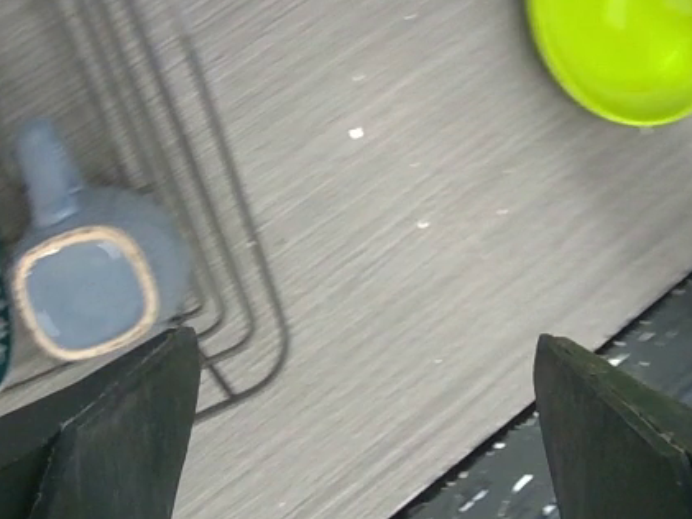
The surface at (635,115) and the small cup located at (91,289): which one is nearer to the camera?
the small cup located at (91,289)
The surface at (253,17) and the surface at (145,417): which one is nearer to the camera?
the surface at (145,417)
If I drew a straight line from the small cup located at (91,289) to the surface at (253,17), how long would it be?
7.2 inches
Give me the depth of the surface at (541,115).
16.1 inches
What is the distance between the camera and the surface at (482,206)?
15.9 inches
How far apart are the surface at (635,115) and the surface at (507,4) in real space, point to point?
4.0 inches
